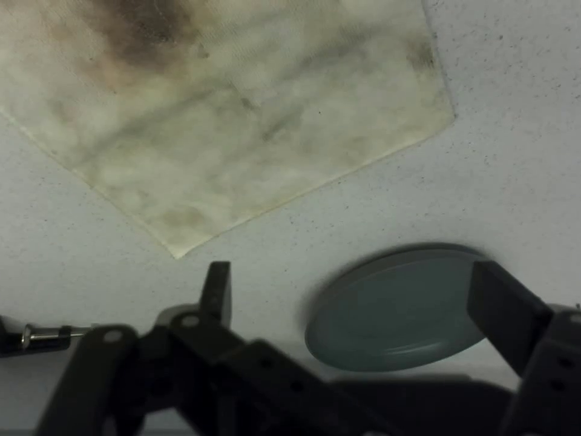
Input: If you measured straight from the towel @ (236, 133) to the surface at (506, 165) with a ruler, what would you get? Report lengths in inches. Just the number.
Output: 10.2
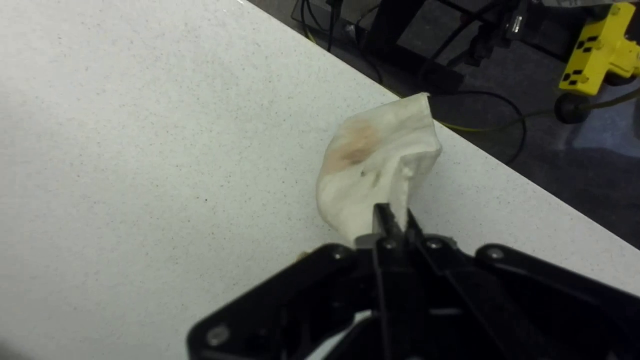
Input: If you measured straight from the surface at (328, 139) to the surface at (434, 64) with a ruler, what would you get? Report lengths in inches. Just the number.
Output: 37.3
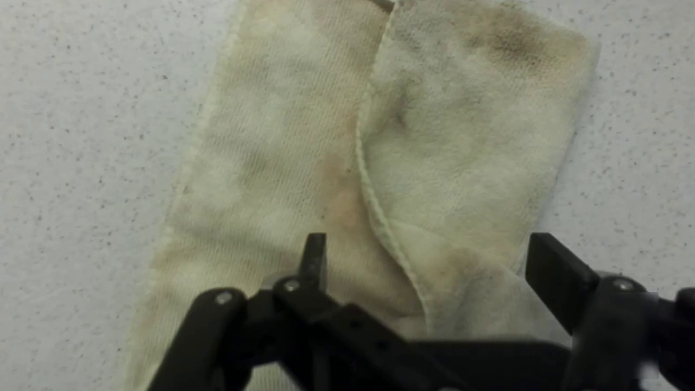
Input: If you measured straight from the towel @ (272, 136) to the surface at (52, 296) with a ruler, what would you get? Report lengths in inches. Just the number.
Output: 6.2
